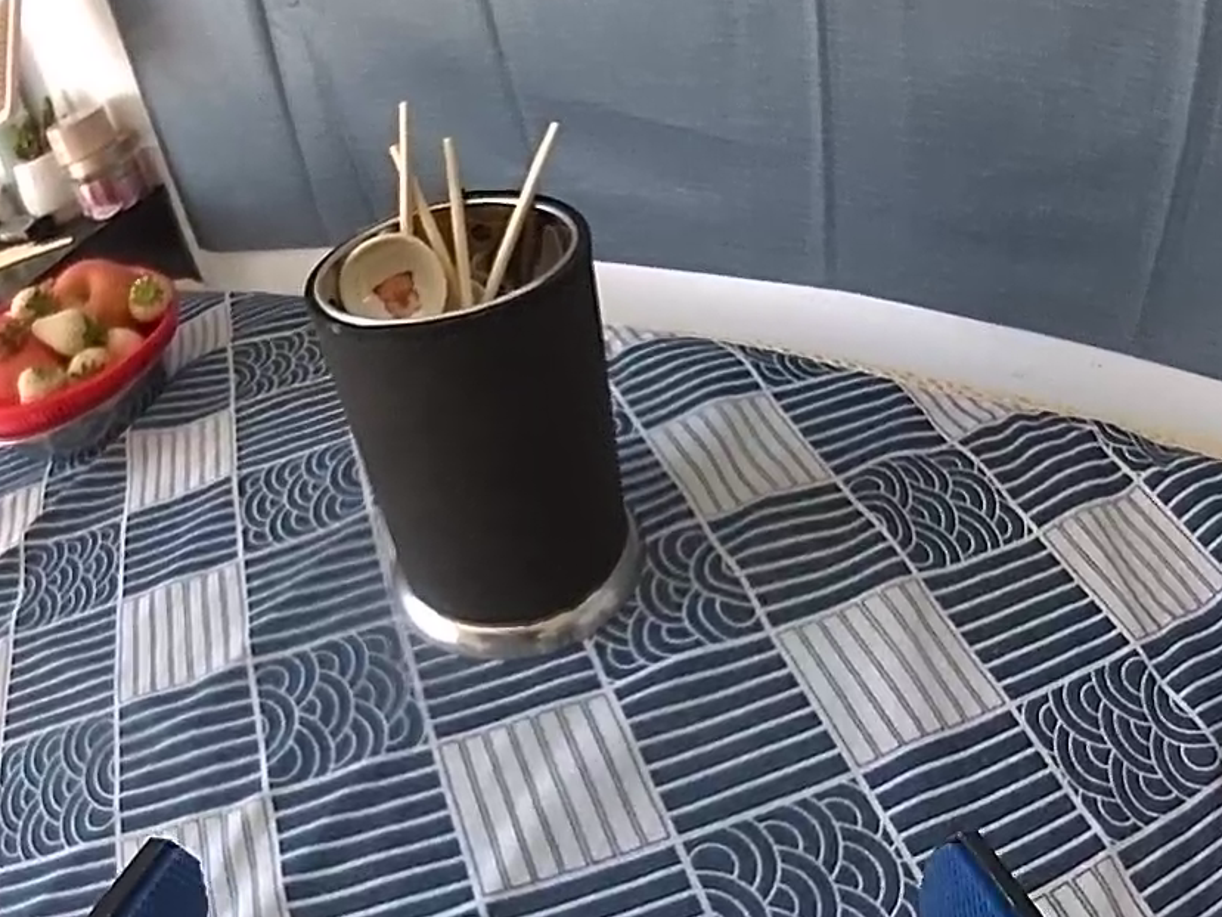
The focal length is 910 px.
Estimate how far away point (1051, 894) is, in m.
0.277
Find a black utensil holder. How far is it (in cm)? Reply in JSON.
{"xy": [475, 414], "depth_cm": 30.8}
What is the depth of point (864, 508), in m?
0.415
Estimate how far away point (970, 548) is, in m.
0.391
